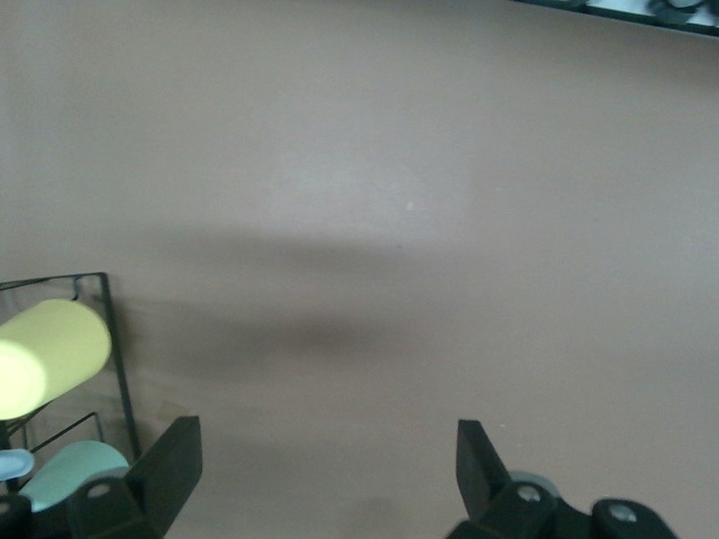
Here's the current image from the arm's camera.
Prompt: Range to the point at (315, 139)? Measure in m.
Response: roughly 0.428 metres

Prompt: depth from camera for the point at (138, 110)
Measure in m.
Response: roughly 0.415 metres

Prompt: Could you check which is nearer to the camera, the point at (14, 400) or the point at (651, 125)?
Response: the point at (14, 400)

